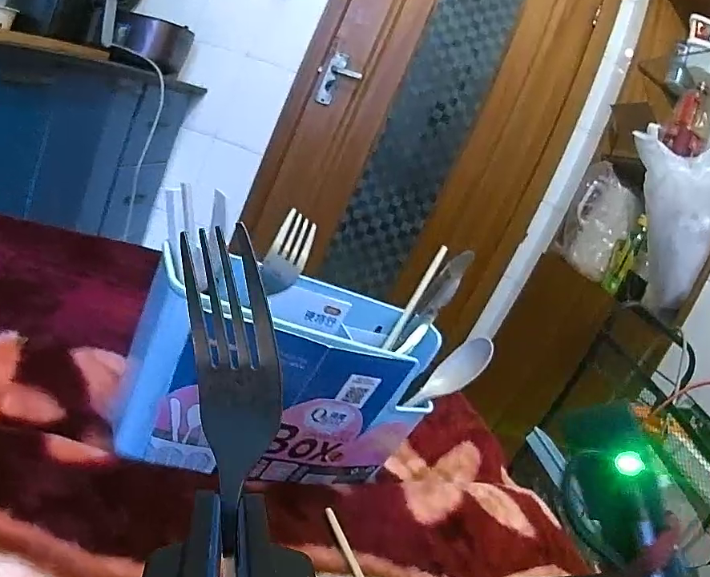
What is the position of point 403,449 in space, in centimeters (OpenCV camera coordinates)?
(4.5, 13.6, 41.3)

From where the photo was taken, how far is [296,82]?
4.765 ft

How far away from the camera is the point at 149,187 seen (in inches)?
56.57

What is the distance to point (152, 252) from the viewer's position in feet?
1.710

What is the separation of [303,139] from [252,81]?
25.5cm

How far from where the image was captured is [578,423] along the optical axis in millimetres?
154

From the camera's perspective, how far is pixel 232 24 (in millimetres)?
1411

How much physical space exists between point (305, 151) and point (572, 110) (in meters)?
0.909

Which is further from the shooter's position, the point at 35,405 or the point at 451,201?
the point at 451,201

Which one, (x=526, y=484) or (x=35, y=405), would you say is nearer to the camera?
(x=35, y=405)

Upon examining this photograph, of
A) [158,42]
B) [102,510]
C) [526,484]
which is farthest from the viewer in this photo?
[158,42]

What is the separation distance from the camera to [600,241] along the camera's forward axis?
1.296m

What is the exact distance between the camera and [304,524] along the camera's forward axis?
260mm

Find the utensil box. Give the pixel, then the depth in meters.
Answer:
[324,377], 0.245 meters

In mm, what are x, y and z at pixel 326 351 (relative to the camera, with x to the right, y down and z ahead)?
(-14, 30, 237)

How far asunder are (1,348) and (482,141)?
1.508 meters

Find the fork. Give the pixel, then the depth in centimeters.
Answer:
(233, 383), 10.8 centimeters

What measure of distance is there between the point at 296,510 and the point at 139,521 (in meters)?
0.098

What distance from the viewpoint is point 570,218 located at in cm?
139.4
